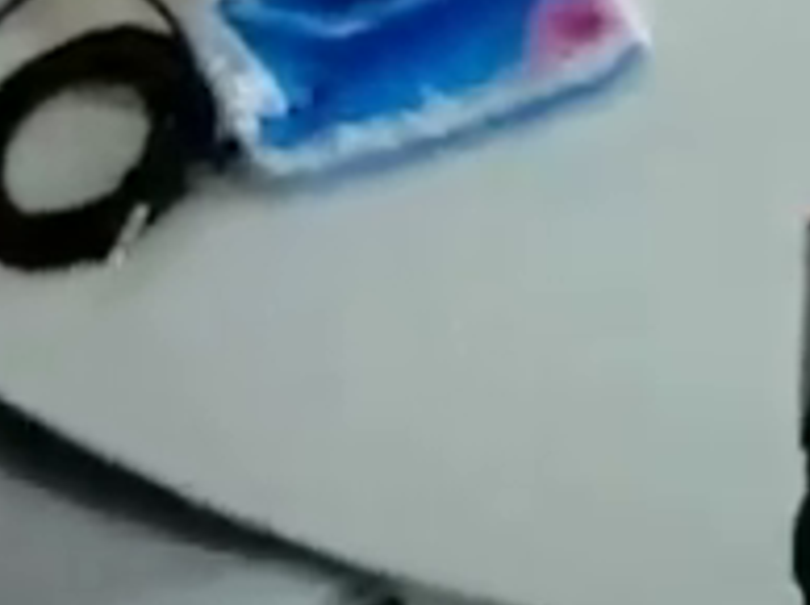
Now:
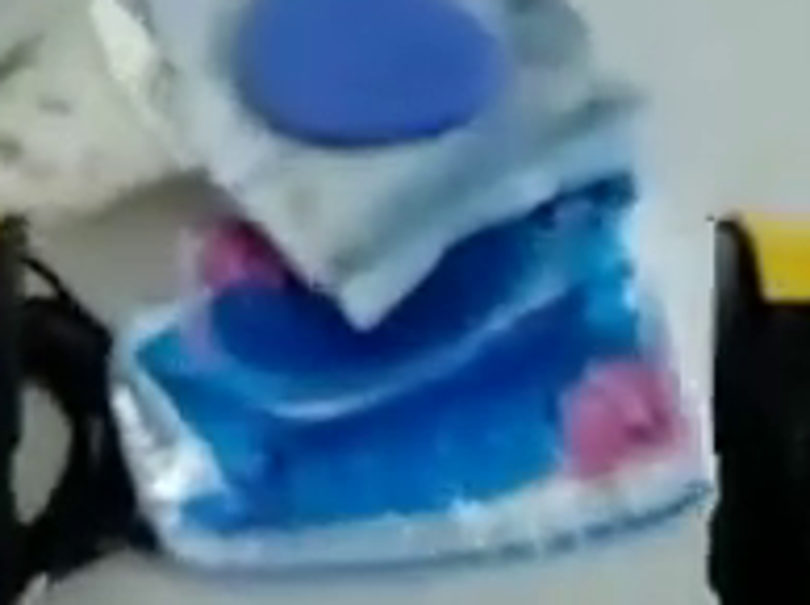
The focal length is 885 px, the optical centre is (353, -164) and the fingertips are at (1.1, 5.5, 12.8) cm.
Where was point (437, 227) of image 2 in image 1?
out of view
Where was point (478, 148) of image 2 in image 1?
out of view
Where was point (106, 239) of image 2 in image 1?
out of view
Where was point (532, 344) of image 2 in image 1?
out of view
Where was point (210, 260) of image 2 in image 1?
out of view
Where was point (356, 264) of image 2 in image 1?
out of view
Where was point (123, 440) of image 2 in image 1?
[205, 74]
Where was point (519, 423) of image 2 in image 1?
[495, 29]
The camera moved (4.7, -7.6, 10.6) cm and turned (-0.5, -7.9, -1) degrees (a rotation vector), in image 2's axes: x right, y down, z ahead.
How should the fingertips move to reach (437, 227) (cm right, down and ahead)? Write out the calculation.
In image 1: out of view, so can't triangulate
Depth ≈ 20.2 cm
Right of the camera ≈ 2.1 cm
Down from the camera ≈ 9.6 cm
From the fingertips = (right, down, depth) − fingertips = (2.1, 9.6, 20.2) − (1.1, 5.5, 12.8) = (1.0, 4.1, 7.4) cm
Between the fingers? no
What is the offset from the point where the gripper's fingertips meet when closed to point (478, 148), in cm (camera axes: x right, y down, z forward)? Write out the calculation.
In image 1: out of view, so can't triangulate
Depth ≈ 23.6 cm
Right of the camera ≈ 3.5 cm
Down from the camera ≈ 8.7 cm
From the fingertips = (right, down, depth) − fingertips = (3.5, 8.7, 23.6) − (1.1, 5.5, 12.8) = (2.4, 3.2, 10.8) cm
Between the fingers? no
